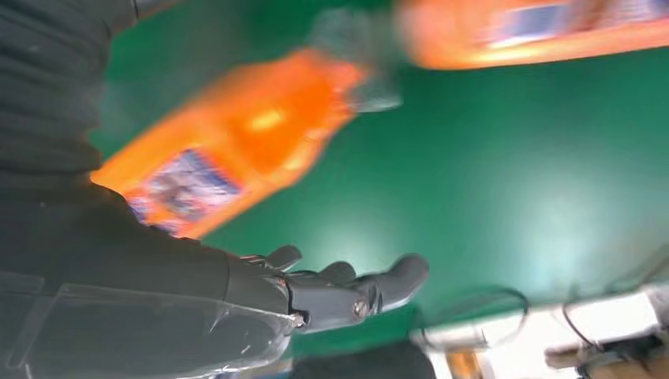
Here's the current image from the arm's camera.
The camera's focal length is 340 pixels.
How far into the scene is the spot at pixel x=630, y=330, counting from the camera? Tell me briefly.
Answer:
Looks like 58.5 centimetres.
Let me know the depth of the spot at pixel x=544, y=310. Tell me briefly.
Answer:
Somewhere near 53.5 centimetres.
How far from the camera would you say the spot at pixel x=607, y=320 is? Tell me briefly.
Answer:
Looks like 56.5 centimetres.
